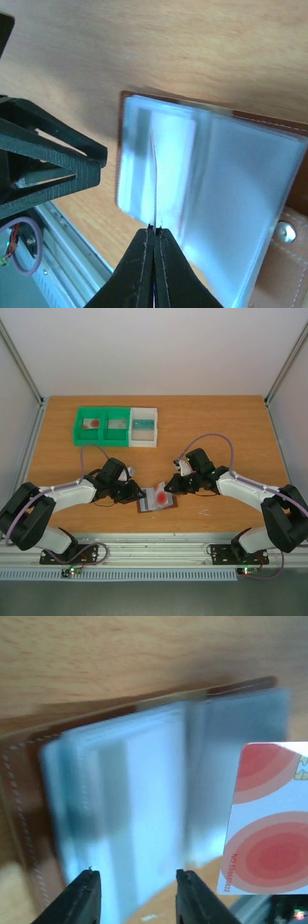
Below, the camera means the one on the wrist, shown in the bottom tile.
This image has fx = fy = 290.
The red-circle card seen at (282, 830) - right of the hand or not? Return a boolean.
True
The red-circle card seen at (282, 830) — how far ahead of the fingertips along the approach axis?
33 mm.
